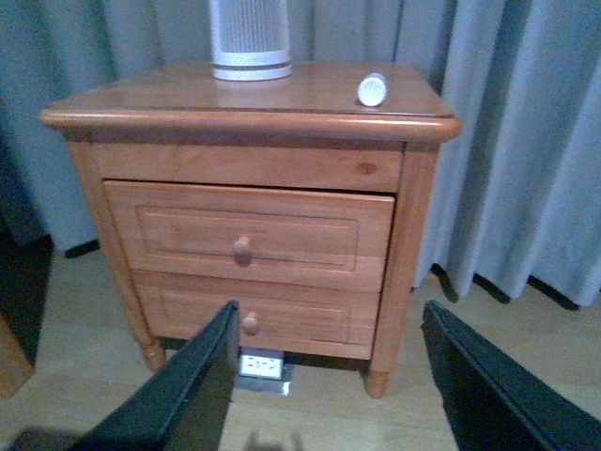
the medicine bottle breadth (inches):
1.3
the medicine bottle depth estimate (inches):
16.4
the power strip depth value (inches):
27.2
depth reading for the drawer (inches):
21.0
